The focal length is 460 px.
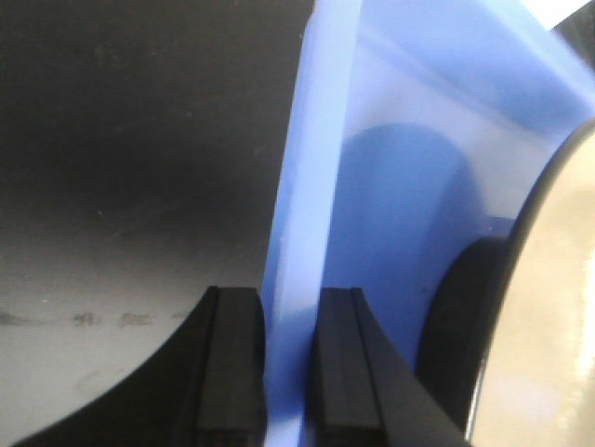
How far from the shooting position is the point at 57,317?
0.30 m

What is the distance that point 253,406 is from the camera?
0.07 m

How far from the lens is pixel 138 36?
31.3cm

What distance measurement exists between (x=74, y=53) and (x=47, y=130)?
50mm

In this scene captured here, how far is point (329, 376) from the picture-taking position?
7.7 cm

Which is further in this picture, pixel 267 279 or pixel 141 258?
pixel 141 258

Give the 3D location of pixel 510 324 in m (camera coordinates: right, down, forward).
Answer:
(0.089, 0.048, 0.185)

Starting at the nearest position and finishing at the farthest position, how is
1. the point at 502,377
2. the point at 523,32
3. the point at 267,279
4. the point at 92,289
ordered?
the point at 267,279
the point at 523,32
the point at 502,377
the point at 92,289

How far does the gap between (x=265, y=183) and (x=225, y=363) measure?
0.31 metres

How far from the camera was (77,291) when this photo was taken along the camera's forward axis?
309mm

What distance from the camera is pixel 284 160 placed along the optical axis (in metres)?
0.11

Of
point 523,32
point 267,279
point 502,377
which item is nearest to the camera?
point 267,279

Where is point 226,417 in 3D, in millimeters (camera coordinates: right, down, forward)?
(-9, 31, 68)

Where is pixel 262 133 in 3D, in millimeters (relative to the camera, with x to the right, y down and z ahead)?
(-20, -59, 380)

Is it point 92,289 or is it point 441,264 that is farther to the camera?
point 92,289

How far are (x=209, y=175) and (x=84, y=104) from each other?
0.10 metres

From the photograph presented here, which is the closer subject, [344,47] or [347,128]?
[344,47]

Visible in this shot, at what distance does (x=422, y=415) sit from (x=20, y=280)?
0.933 feet

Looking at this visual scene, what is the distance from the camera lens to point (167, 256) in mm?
346

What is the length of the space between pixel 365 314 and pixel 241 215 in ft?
0.95

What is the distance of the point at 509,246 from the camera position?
124 mm

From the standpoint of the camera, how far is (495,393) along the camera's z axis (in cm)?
18.1
